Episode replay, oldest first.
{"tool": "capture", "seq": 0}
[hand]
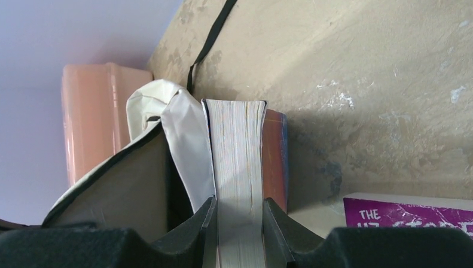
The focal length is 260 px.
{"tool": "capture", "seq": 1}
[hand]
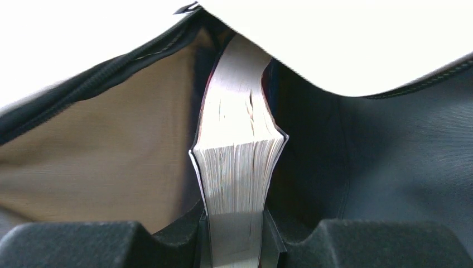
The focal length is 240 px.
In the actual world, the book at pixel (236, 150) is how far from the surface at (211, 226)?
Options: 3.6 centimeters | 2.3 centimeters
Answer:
3.6 centimeters
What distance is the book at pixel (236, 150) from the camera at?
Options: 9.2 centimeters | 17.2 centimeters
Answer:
9.2 centimeters
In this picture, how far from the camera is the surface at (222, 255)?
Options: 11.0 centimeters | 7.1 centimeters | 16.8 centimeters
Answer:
11.0 centimeters
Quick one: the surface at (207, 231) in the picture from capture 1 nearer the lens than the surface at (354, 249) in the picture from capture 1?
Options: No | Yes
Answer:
No
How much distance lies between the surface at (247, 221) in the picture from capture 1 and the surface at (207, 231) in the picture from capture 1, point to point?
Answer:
1.8 centimeters
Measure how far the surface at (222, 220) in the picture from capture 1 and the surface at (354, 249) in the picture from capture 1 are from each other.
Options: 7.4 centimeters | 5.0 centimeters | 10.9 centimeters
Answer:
7.4 centimeters
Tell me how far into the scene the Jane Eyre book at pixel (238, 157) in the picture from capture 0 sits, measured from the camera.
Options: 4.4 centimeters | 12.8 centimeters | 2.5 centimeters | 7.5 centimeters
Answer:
12.8 centimeters
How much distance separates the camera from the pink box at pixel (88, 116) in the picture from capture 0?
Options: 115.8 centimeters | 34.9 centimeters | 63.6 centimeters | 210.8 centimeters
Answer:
63.6 centimeters
